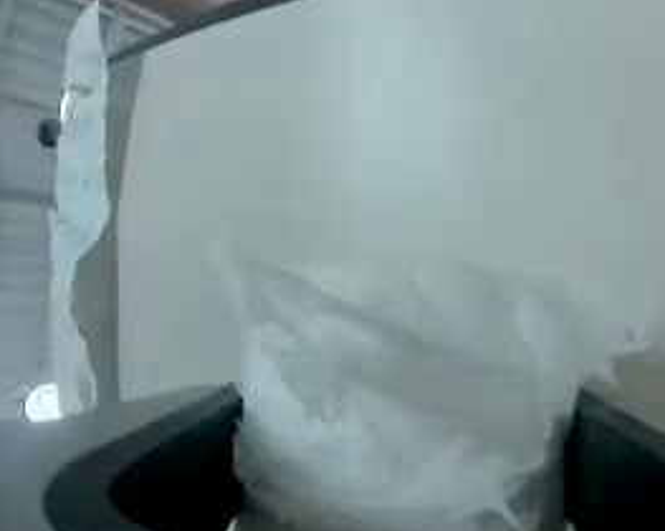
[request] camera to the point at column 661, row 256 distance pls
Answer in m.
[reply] 0.098
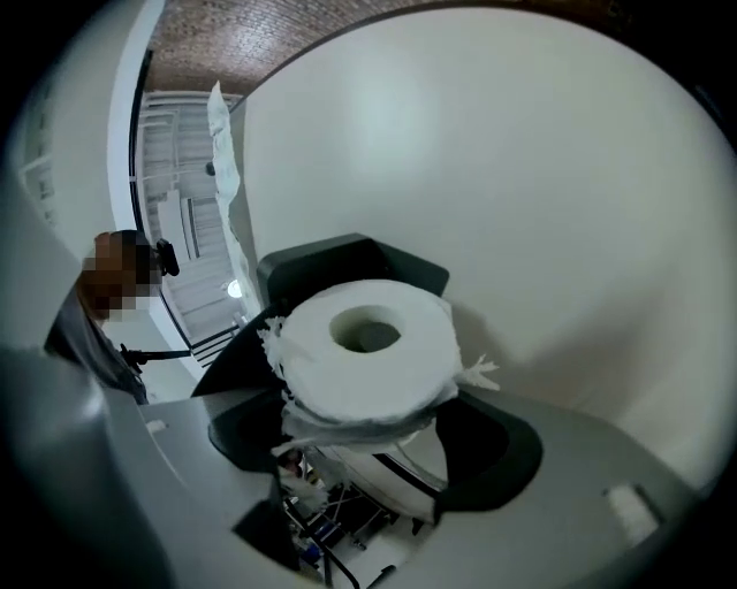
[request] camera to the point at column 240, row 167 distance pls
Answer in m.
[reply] 0.279
